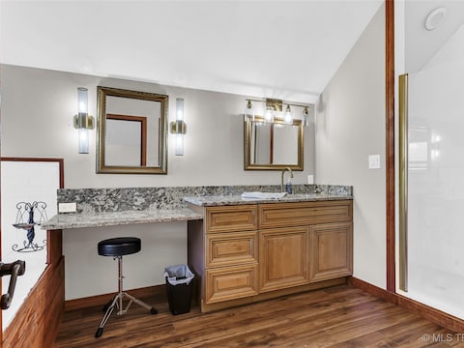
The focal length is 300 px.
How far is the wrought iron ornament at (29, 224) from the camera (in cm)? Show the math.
Edge pixels: (30, 202), (28, 252)
Real size ≈ 39.3 cm
Size in the image = sqrt((30 - 28)^2 + (252 - 202)^2) = 50 px
Distance = focal length * real size / size in the image = 300 * 39.3 / 50 = 235.8 cm
